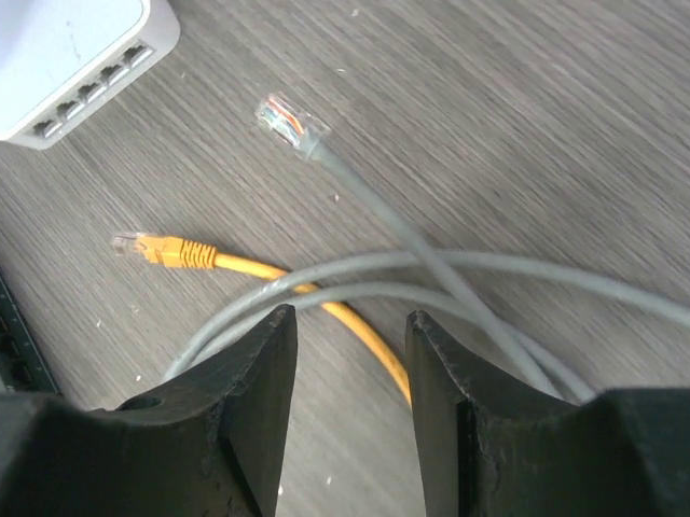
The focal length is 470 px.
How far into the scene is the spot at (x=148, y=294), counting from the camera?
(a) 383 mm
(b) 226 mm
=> b
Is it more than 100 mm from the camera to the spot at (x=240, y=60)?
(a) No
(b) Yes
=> b
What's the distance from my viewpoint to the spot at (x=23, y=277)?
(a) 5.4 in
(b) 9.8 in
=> b
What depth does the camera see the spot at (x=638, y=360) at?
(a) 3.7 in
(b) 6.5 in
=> b
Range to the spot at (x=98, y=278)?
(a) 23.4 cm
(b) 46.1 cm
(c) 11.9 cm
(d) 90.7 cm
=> a
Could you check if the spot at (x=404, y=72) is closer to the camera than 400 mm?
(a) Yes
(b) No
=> a
